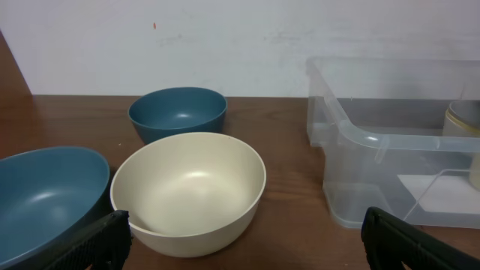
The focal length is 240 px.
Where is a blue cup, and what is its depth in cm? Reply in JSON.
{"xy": [182, 109], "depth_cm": 49.4}
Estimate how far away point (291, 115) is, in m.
0.536
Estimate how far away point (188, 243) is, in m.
0.214
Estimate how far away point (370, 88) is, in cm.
44.6
